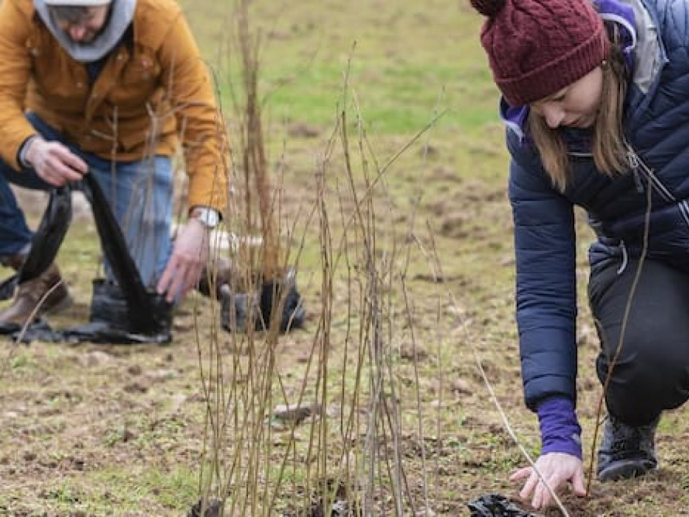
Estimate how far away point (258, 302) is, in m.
7.386
